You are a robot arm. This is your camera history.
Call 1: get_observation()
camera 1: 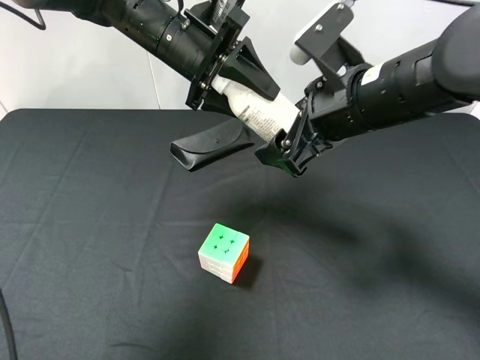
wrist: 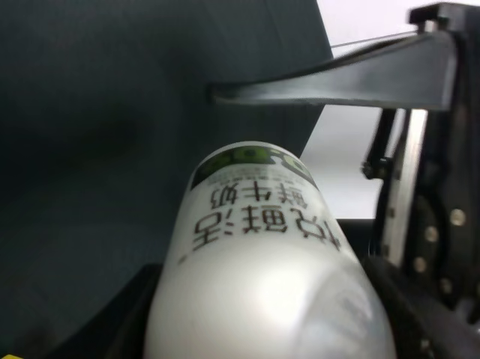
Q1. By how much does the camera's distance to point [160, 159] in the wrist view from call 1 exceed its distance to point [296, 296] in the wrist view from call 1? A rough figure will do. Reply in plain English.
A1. The depth of point [160, 159] in the wrist view from call 1 minus the depth of point [296, 296] in the wrist view from call 1 comes out to 271 mm.

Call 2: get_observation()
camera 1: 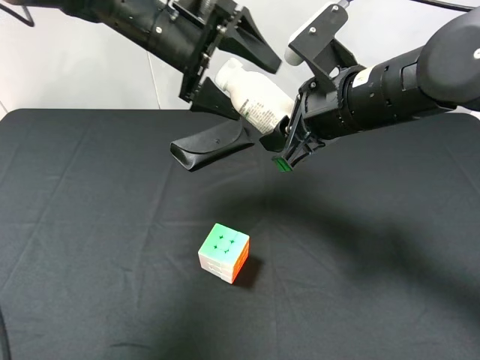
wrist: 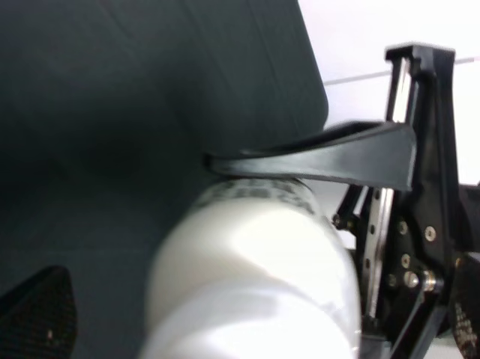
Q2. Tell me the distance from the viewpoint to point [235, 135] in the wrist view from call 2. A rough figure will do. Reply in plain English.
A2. The depth of point [235, 135] in the wrist view from call 2 is 457 mm.

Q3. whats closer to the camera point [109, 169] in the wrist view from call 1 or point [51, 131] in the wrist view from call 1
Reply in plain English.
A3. Of point [109, 169] in the wrist view from call 1 and point [51, 131] in the wrist view from call 1, the camera is closer to point [51, 131] in the wrist view from call 1.

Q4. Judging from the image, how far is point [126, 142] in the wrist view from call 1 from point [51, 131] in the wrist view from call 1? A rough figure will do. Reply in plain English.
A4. Measured in 3D, the distance from point [126, 142] in the wrist view from call 1 to point [51, 131] in the wrist view from call 1 is 60 mm.

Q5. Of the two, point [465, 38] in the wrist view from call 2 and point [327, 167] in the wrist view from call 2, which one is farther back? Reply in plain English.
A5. Depth comparison of point [465, 38] in the wrist view from call 2 and point [327, 167] in the wrist view from call 2: the farther is point [465, 38] in the wrist view from call 2.

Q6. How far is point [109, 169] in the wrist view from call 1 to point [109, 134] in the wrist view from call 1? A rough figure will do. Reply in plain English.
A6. Straight-line distance, point [109, 169] in the wrist view from call 1 to point [109, 134] in the wrist view from call 1: 24 mm.

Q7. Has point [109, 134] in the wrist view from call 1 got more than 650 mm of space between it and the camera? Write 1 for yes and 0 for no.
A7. 0

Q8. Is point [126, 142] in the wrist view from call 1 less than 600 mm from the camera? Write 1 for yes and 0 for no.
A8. 1

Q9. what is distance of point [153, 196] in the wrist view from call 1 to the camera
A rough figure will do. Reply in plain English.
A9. From the look of it, point [153, 196] in the wrist view from call 1 is 350 mm from the camera.

